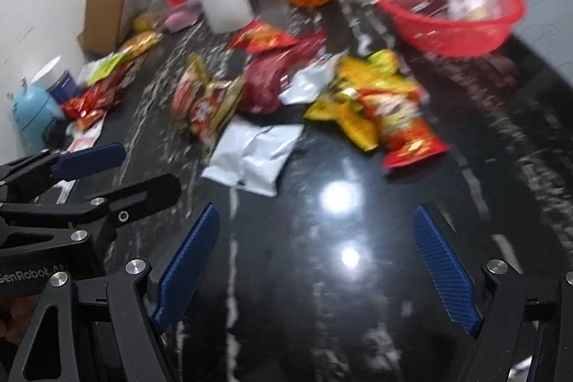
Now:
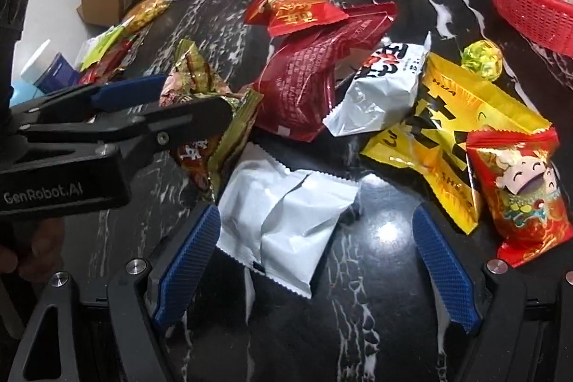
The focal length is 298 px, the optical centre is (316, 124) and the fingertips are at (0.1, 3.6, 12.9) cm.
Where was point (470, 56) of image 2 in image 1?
[374, 59]
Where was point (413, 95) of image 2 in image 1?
[330, 74]
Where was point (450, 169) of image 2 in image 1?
[353, 113]
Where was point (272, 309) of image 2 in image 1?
[250, 212]
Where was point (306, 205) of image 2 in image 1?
[271, 139]
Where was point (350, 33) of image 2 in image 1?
[297, 49]
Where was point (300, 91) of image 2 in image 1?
[267, 81]
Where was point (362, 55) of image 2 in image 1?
[304, 62]
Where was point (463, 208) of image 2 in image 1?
[364, 136]
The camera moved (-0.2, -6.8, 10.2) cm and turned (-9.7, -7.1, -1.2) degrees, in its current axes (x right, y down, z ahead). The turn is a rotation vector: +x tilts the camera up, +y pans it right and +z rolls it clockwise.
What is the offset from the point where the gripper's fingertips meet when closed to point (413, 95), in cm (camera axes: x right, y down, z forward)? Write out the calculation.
Match in image 1: (330, 74)
Lens distortion: small
With the camera's turn undone = (330, 74) rotated by (9.7, 7.1, 1.2) degrees = (371, 20)
Disparity in y = 20 - 95 = -75 px
Pixels from centre = 20 - 124 = -104 px
Depth = (focal length × move down - pixels from centre × move ahead) / disparity = (298 × (-6.8) - (-104) × 10.2) / (-75) = (-2026.4 - (-1060.8)) / (-75) = -965.6 / (-75) = 12.9 cm
Right of the camera ≈ 4.4 cm
Down from the camera ≈ -1.3 cm
From the fingertips = (right, down, depth) - fingertips = (4.4, -1.3, 12.9) - (0.1, 3.6, 12.9) = (4.3, -4.9, 0.0) cm
Is that point where the fingertips would close? no
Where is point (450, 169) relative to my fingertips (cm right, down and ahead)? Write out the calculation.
Match in image 1: (353, 113)
Lens distortion: large, but it mostly cancels out here
With the camera's turn undone = (353, 113) rotated by (9.7, 7.1, 1.2) degrees = (393, 62)
Disparity in y = 62 - 169 = -107 px
Pixels from centre = 62 - 124 = -62 px
Depth = (focal length × move down - pixels from centre × move ahead) / disparity = (298 × (-6.8) - (-62) × 10.2) / (-107) = (-2026.4 - (-632.4)) / (-107) = -1394 / (-107) = 13.0 cm
Right of the camera ≈ 6.4 cm
Down from the camera ≈ 2.1 cm
From the fingertips = (right, down, depth) - fingertips = (6.4, 2.1, 13.0) - (0.1, 3.6, 12.9) = (6.3, -1.5, 0.1) cm
Is that point where the fingertips would close? no
